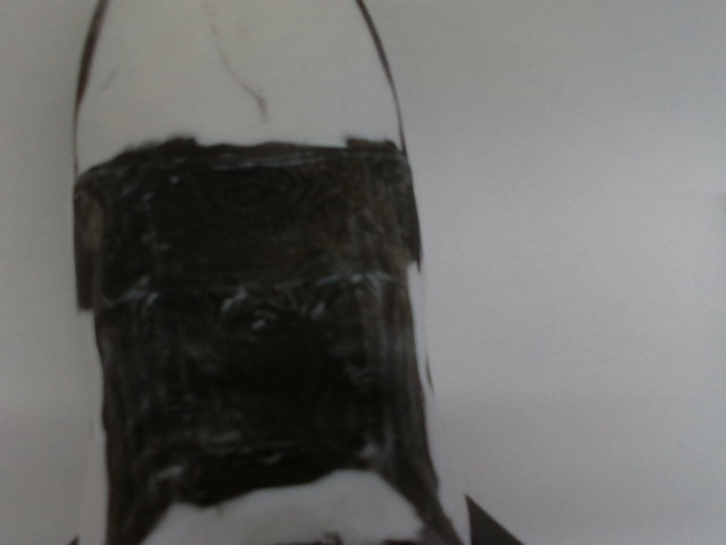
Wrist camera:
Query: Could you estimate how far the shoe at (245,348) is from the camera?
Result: About 76 millimeters.
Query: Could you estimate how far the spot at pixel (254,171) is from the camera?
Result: About 82 millimeters.
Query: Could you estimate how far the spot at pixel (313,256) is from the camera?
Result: About 80 millimeters.
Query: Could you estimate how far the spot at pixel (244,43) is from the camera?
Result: About 88 millimeters.
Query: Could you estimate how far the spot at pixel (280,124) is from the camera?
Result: About 85 millimeters.
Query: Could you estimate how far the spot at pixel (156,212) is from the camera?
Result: About 79 millimeters.
